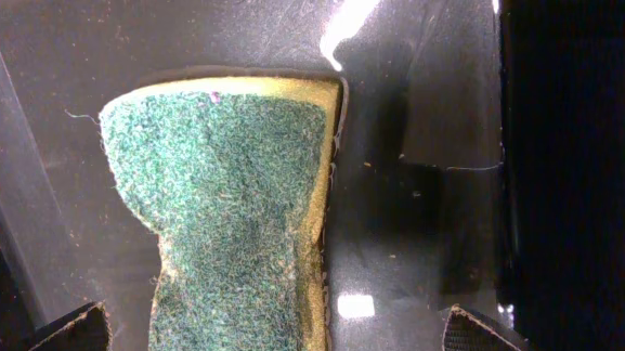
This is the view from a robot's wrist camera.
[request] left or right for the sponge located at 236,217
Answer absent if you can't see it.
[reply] left
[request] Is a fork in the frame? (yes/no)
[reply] No.
